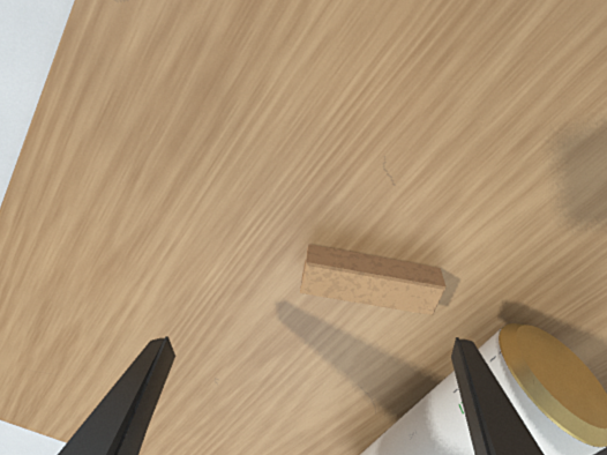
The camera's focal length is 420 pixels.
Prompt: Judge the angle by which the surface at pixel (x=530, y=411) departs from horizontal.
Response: about 45 degrees

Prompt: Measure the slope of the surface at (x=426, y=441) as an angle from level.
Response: about 74 degrees

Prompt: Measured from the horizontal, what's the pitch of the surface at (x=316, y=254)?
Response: about 90 degrees

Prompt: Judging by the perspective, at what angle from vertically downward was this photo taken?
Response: about 32 degrees

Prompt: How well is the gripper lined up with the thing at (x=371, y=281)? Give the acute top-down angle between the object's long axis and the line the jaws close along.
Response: about 12 degrees

